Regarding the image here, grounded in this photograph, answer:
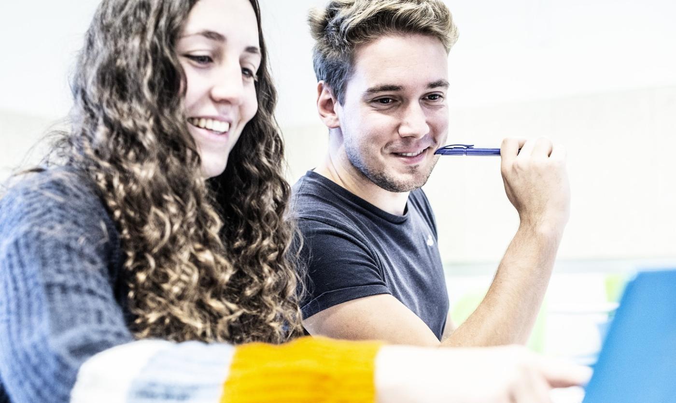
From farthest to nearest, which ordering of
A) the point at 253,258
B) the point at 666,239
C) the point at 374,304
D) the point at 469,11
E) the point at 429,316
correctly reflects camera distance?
the point at 666,239, the point at 469,11, the point at 429,316, the point at 374,304, the point at 253,258

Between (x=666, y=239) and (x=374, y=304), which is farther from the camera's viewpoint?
(x=666, y=239)

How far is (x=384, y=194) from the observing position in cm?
124

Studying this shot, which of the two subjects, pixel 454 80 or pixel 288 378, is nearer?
pixel 288 378

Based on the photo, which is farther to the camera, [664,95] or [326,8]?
[664,95]

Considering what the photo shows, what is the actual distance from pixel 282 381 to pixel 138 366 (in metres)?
0.10

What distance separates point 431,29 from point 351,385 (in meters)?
0.95

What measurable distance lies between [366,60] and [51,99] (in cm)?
339

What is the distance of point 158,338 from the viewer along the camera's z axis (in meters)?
0.59

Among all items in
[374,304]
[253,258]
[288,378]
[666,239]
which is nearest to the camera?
[288,378]

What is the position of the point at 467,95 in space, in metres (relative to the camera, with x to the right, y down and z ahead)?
(0.84, -0.69, 4.22)

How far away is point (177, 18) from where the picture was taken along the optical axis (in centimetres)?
69

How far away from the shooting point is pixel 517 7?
3.13m

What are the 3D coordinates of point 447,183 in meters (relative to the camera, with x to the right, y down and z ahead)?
(0.74, -0.12, 4.38)

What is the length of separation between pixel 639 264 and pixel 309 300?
3.28 metres

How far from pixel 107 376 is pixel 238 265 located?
0.39m

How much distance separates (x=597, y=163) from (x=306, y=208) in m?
3.39

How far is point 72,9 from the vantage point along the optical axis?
298 centimetres

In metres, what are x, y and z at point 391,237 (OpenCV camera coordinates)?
(0.10, 0.07, 1.22)

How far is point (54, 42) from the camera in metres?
3.24

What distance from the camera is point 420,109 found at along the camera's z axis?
1.17m

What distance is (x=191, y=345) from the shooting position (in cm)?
44

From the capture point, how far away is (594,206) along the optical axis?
405 centimetres
